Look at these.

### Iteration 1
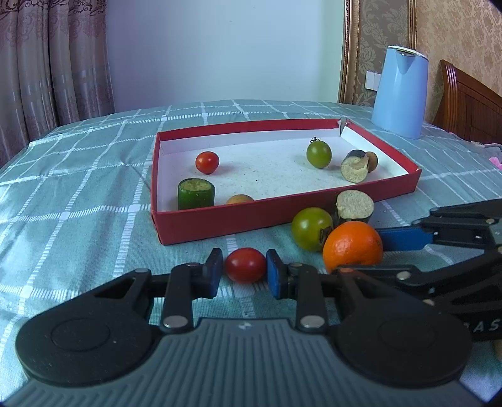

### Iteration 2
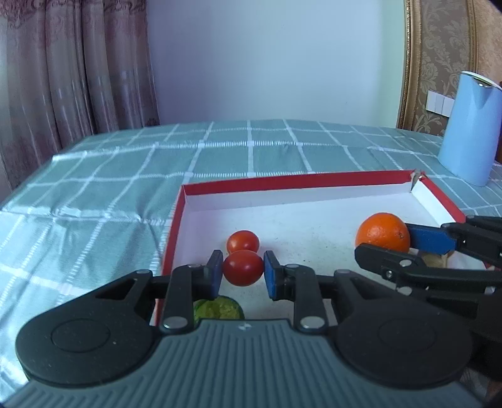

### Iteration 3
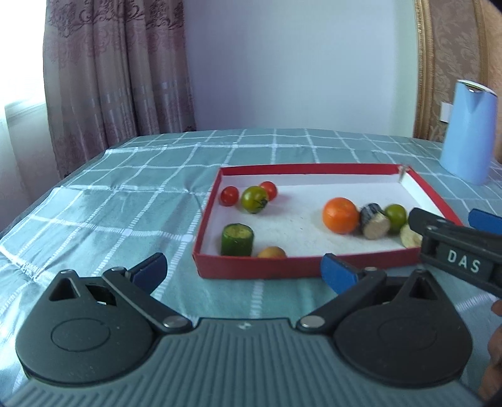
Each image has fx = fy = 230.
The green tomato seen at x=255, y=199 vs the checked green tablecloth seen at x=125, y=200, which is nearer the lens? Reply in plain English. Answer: In the comparison between the green tomato seen at x=255, y=199 and the checked green tablecloth seen at x=125, y=200, the closer to the camera is the green tomato.
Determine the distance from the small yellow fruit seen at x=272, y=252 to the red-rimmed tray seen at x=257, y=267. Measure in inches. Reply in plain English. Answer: The 3D distance between the small yellow fruit seen at x=272, y=252 and the red-rimmed tray seen at x=257, y=267 comes to 0.8 inches.
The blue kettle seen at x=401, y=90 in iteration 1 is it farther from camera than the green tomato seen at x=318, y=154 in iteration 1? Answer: Yes
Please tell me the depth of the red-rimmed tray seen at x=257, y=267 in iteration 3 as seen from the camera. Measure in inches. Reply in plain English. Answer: Along the camera's viewing axis, the red-rimmed tray seen at x=257, y=267 in iteration 3 is 7.7 inches out.
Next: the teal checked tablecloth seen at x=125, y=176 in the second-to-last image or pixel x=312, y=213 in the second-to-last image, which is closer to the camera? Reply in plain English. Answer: The nearer to the camera, of the teal checked tablecloth seen at x=125, y=176 in the second-to-last image and pixel x=312, y=213 in the second-to-last image, is pixel x=312, y=213 in the second-to-last image.
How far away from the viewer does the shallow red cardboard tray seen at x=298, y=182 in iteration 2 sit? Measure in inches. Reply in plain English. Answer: The distance from the camera to the shallow red cardboard tray seen at x=298, y=182 in iteration 2 is 10.1 inches.
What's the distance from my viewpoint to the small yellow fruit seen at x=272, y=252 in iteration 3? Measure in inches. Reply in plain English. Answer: The camera's distance to the small yellow fruit seen at x=272, y=252 in iteration 3 comes out to 8.1 inches.
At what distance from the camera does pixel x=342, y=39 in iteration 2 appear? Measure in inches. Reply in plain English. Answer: Measured from the camera, pixel x=342, y=39 in iteration 2 is 30.3 inches away.
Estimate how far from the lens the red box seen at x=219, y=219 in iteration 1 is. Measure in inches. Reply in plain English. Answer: In camera coordinates, the red box seen at x=219, y=219 in iteration 1 has a depth of 6.9 inches.
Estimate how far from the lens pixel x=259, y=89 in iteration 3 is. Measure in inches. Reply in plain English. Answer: The distance from the camera to pixel x=259, y=89 in iteration 3 is 44.5 inches.
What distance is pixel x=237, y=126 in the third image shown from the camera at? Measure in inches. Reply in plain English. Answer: Pixel x=237, y=126 in the third image shown has a depth from the camera of 50.4 inches.
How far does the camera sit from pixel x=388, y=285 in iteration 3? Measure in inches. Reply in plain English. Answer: Along the camera's viewing axis, pixel x=388, y=285 in iteration 3 is 3.1 inches out.
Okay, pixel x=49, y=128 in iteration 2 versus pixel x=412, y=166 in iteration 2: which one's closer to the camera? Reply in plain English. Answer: In the comparison between pixel x=49, y=128 in iteration 2 and pixel x=412, y=166 in iteration 2, the closer to the camera is pixel x=412, y=166 in iteration 2.
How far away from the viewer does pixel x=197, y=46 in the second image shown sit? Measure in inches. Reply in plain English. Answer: The range from the camera to pixel x=197, y=46 in the second image shown is 37.0 inches.
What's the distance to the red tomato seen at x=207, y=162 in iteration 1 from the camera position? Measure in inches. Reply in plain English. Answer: The red tomato seen at x=207, y=162 in iteration 1 appears at a camera distance of 10.2 inches.
